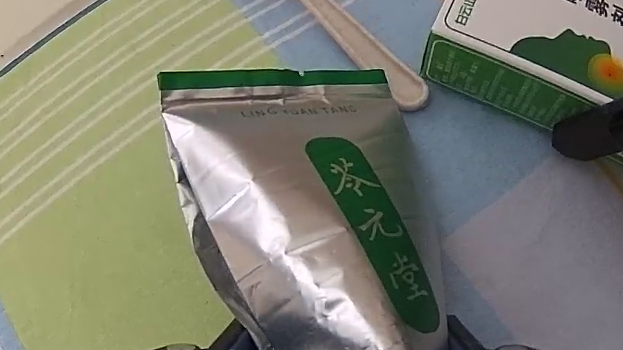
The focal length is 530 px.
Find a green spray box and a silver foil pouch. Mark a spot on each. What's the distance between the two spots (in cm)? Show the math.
Green spray box: at (532, 37), depth ≈ 16.6 cm
Silver foil pouch: at (297, 178), depth ≈ 13.3 cm
Gap across the image ≈ 8.9 cm
Depth gap = 16.6 − 13.3 = 3.3 cm
Distance = √(gap across the image² + depth gap²) = √(8.9² + 3.3²) = 9.5 cm
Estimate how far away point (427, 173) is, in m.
0.187
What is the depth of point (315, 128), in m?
0.149
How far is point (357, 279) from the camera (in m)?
0.120
